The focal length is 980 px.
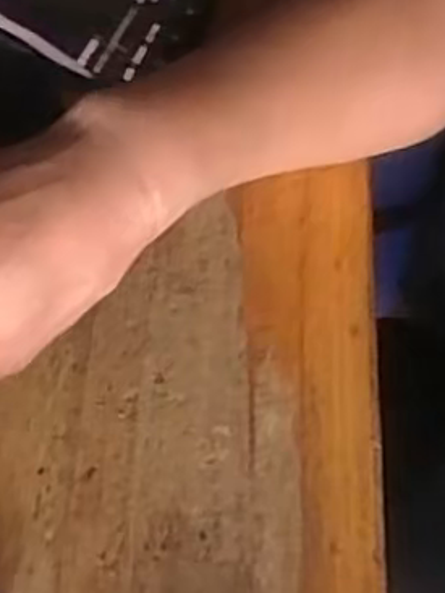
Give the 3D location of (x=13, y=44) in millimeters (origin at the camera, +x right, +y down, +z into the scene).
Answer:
(-83, -100, 377)

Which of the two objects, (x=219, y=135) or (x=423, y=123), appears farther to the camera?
(x=423, y=123)

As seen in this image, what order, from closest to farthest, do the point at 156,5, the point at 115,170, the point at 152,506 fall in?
1. the point at 115,170
2. the point at 152,506
3. the point at 156,5

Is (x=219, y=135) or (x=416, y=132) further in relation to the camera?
(x=416, y=132)

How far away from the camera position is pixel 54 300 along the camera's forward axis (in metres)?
0.283

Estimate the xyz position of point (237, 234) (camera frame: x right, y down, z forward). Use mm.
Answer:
(5, -24, 368)

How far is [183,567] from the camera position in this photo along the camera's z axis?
317 mm

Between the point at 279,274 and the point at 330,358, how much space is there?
3.7cm

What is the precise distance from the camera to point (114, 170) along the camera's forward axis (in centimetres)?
29.2

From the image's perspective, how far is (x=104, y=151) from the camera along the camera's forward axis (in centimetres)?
29.3

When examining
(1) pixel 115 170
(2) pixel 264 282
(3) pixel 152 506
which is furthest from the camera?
(2) pixel 264 282

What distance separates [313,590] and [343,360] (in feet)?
0.254

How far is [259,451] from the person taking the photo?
0.334 metres

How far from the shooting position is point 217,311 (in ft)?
1.159

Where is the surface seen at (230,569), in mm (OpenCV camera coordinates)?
(2, 84, 318)

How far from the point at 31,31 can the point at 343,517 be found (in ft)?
0.711

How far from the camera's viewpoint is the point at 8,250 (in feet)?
0.891

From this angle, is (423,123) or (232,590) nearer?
(232,590)

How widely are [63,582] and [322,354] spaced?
11.4 cm

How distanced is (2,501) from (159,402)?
6.0cm

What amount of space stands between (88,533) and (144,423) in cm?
3.9

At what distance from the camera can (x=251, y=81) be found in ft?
1.051

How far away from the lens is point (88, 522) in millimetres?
320
